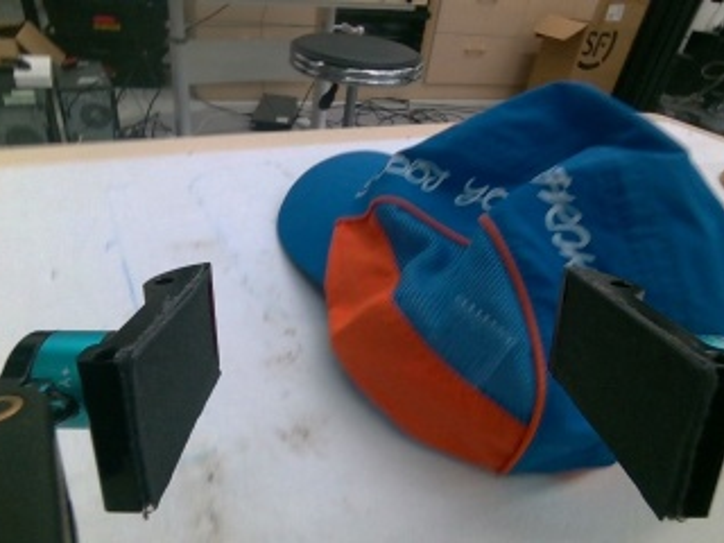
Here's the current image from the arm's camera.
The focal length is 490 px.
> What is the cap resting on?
The cap is resting on a white tabletop.
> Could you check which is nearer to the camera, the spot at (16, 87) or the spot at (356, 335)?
spot at (356, 335)
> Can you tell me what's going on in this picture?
A blue and orange cap lies on a white tabletop between the two dark jaws of a gripper, with a round stool, a cardboard box and some equipment in the background.
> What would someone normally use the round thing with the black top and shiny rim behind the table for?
It is a stool, normally used for sitting on.
